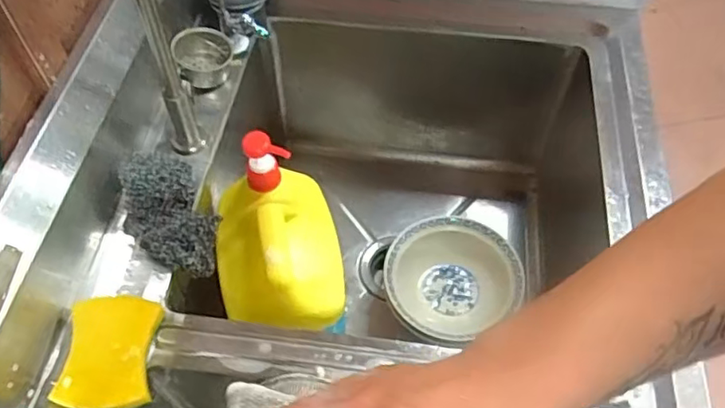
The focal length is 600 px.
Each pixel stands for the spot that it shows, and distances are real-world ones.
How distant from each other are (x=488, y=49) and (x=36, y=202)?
0.59 metres

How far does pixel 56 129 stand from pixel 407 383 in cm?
43.4

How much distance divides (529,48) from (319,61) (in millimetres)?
301

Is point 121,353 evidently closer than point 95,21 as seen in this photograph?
Yes

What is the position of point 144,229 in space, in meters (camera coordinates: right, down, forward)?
(-0.222, 0.026, 0.612)

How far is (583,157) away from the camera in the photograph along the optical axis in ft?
2.92

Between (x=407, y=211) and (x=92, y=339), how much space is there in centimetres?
53.7

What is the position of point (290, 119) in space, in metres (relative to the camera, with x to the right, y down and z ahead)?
(-0.119, -0.140, 0.988)

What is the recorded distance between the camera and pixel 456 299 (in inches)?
33.10

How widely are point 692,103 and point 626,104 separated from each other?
3.941ft

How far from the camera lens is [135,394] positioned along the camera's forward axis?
1.700 feet

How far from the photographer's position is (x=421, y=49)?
846 mm

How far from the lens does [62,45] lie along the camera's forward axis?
1.944 ft

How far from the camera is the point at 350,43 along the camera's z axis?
85.2 centimetres

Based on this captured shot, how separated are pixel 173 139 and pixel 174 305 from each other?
7.65 inches

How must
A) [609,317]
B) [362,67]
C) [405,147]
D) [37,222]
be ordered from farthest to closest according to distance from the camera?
[405,147], [362,67], [37,222], [609,317]

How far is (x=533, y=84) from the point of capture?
0.88 meters

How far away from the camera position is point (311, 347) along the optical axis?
0.56m

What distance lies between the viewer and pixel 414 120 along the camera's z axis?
3.184 ft

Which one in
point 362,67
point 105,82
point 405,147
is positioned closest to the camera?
point 105,82

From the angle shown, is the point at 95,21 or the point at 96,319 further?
the point at 95,21

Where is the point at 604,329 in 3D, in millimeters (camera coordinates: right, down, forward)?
(123, 64, 305)
